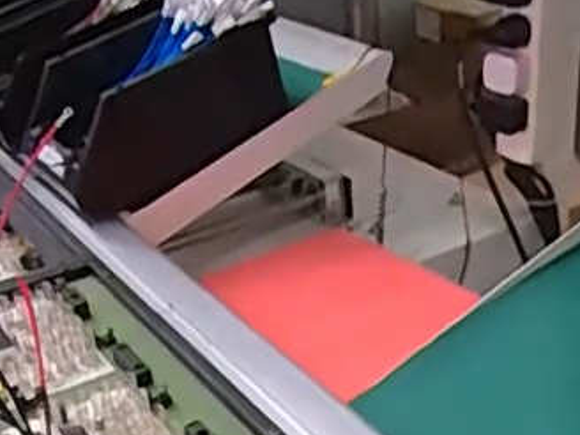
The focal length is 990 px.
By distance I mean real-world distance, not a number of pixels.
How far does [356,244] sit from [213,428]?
398mm

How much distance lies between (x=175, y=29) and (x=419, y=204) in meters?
0.35

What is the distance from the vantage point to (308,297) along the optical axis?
923 mm

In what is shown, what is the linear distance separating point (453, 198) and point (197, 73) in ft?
1.14

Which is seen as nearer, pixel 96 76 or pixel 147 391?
pixel 147 391

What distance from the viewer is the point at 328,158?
1078 millimetres

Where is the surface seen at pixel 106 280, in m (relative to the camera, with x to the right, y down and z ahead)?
(-0.150, 0.051, 0.803)

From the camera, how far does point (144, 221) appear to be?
92.8 cm

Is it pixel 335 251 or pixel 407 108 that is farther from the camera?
pixel 407 108

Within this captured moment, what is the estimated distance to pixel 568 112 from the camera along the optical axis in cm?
107.2

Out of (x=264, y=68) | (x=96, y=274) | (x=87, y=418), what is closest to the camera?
(x=87, y=418)

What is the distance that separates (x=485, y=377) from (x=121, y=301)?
0.27 metres

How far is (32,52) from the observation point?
989 millimetres

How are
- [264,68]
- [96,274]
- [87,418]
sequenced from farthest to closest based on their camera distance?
[264,68] > [96,274] > [87,418]

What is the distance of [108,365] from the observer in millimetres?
693

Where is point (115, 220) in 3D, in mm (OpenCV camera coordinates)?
(-162, 2, 913)

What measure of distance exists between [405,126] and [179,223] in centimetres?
99.9

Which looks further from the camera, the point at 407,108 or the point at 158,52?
the point at 407,108

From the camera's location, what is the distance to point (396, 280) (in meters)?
0.92

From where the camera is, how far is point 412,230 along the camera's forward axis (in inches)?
44.00

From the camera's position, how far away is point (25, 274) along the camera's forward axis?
817 mm

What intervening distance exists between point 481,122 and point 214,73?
317mm

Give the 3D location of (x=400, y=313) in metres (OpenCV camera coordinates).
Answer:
(0.101, 0.088, 0.907)
